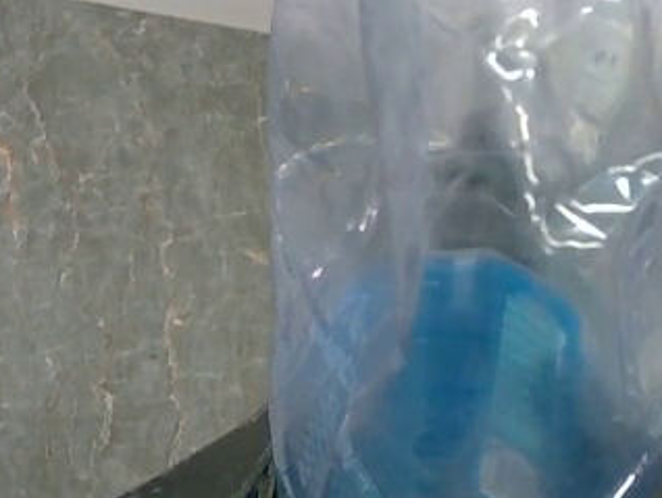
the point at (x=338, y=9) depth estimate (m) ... 0.081
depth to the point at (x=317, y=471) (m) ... 0.081
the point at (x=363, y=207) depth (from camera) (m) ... 0.078
